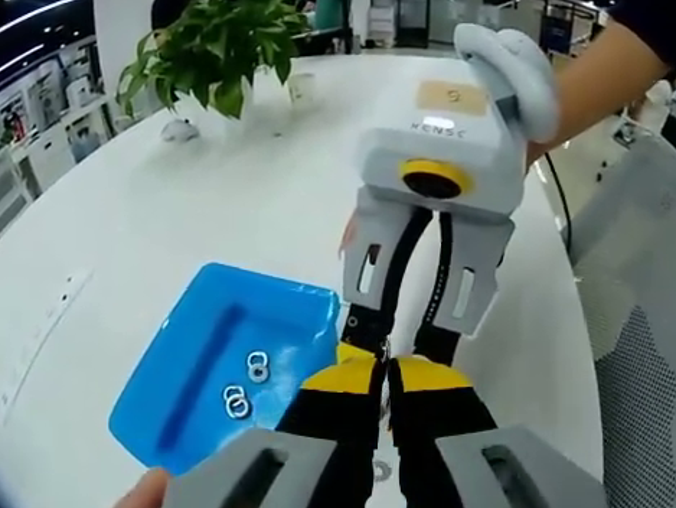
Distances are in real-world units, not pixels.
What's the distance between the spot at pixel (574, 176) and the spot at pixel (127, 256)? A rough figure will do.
Estimated: 2.65 metres.
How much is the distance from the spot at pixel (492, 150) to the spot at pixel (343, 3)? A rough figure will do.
It's about 1.82 metres.
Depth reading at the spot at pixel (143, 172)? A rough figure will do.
About 0.53 metres.
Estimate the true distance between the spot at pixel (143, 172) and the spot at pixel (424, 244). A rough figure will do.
roughly 0.57 metres
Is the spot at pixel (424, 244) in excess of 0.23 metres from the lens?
Yes
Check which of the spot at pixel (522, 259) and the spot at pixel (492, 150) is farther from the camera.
The spot at pixel (522, 259) is farther.
